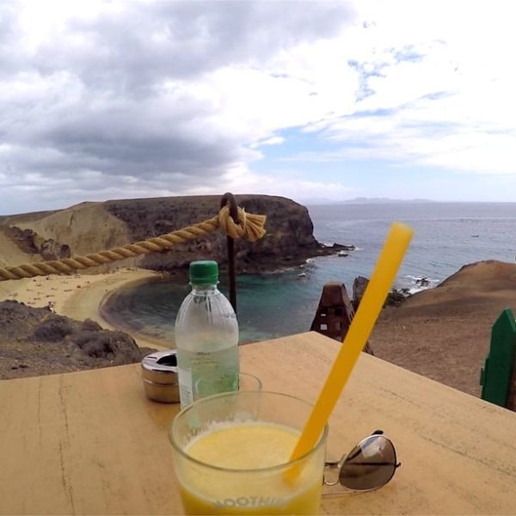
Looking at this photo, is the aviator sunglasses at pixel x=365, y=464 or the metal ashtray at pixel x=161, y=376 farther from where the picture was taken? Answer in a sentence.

The metal ashtray is the more distant one.

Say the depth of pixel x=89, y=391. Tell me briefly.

Roughly 76.0 centimetres.

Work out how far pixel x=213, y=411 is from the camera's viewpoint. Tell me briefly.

Approximately 50.9 centimetres.

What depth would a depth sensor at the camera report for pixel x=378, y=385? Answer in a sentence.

It's roughly 75.6 centimetres from the lens.

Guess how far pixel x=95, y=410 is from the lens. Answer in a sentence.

It's about 70.8 centimetres away.

